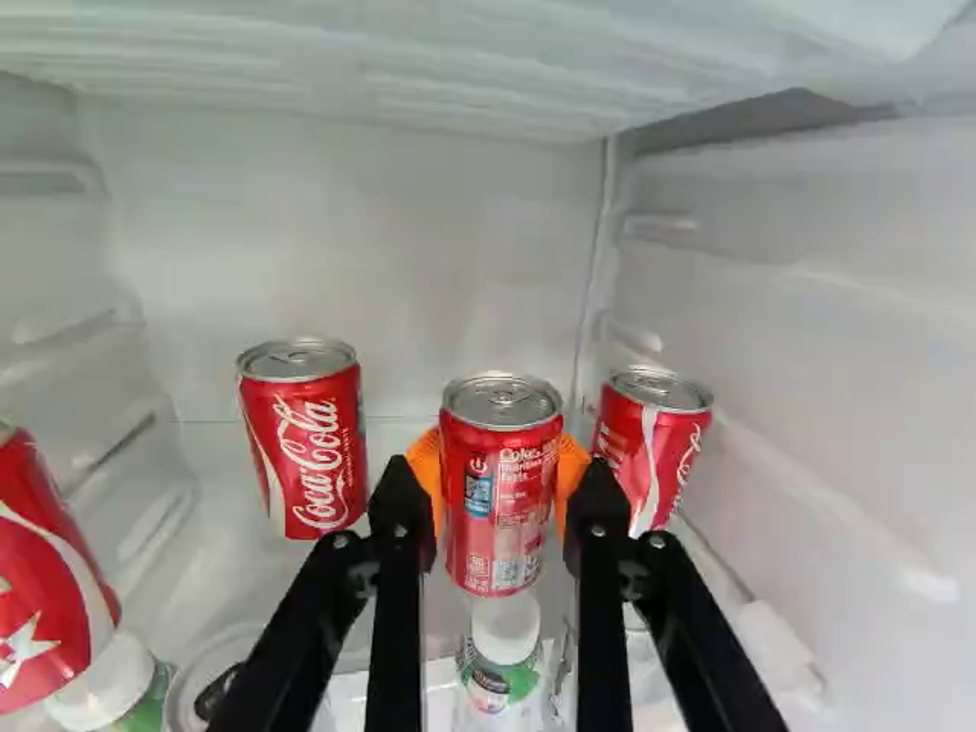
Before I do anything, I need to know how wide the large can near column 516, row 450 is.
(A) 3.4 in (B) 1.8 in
(B)

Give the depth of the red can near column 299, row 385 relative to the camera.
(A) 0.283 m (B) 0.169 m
(B)

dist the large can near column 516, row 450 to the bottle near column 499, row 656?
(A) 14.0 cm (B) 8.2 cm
(A)

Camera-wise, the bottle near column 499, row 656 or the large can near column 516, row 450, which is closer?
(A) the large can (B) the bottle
(A)

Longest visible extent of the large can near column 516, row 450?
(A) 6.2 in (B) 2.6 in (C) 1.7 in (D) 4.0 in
(D)

